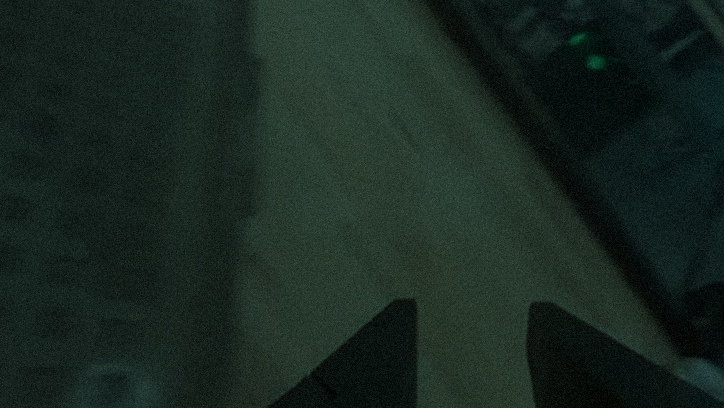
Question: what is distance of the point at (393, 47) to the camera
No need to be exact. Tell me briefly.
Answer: Maybe 43 cm.

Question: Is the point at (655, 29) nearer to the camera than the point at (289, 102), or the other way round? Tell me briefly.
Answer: Going with the point at (289, 102).

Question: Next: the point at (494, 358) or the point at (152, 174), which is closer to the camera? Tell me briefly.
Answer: the point at (152, 174)

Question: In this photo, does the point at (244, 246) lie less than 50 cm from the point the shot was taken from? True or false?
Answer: True.

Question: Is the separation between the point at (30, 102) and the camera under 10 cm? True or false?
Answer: False.

